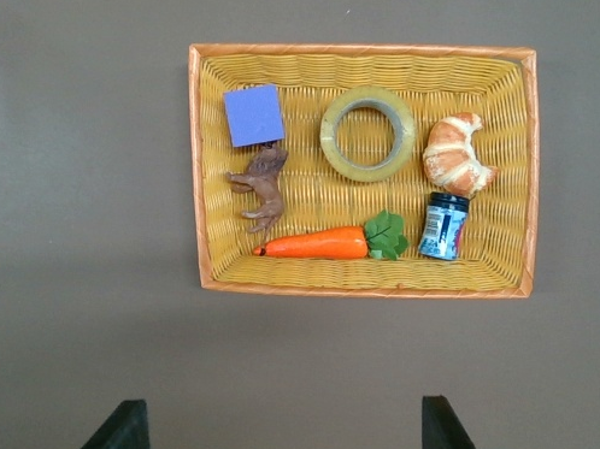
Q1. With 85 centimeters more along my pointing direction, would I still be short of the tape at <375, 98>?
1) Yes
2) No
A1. 2

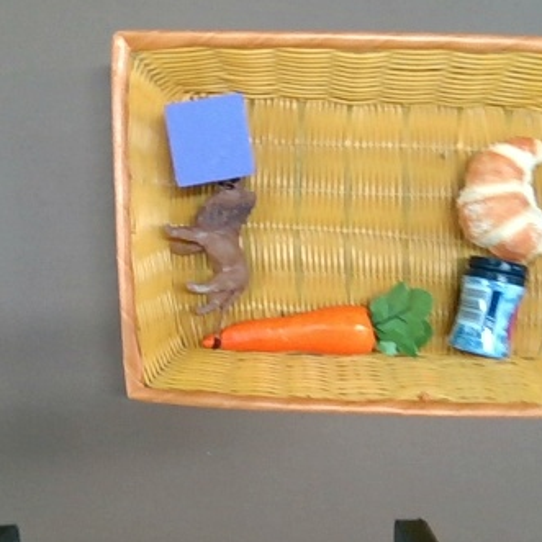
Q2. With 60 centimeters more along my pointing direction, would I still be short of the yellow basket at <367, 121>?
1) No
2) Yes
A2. 1

